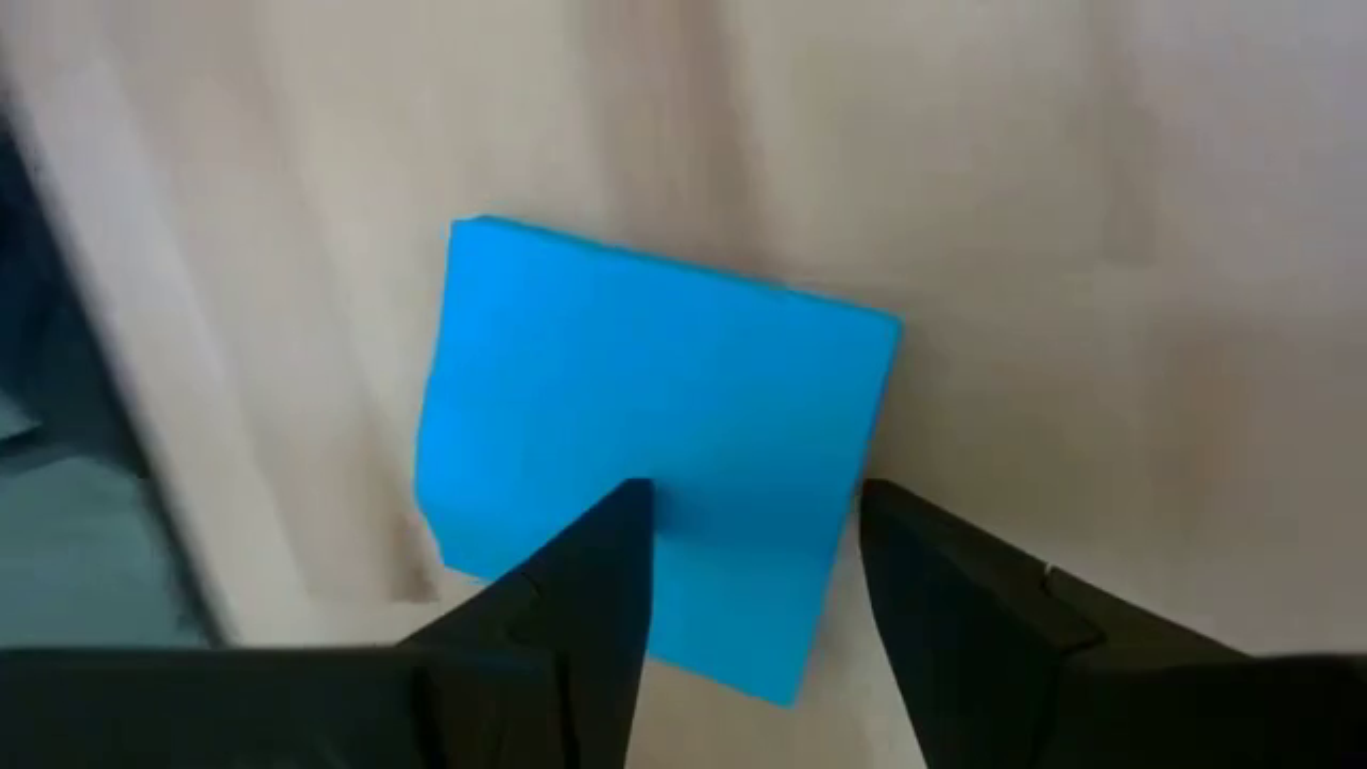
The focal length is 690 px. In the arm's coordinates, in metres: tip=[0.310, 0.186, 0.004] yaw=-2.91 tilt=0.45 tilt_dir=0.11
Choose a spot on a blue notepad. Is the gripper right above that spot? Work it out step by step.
Blue notepad: pixel (639, 462)
Where the gripper would land: (752, 504)
Offset right in the picture ≈ -0.019 m
Offset up in the picture ≈ 0.005 m
Picture right, in the arm's axes = (cos(yaw), sin(yaw)) = (cos(-2.91), sin(-2.91)) = (-0.973, -0.230)
Picture up, in the arm's axes = (-sin(yaw), cos(yaw)) = (0.230, -0.973)
Move = offset right × picture right + offset up × picture up = -0.019 × (-0.973, -0.230) + 0.005 × (0.230, -0.973) = (0.020, 0.000) m
Target = tip + move = (0.310, 0.186) + (0.020, 0.000) = (0.330, 0.186) m
Length of the move = √(0.020² + 0.000²) = 0.02000 m
Lined up (within 0.02 m)? 0.02000 ≥ 0.02, so no
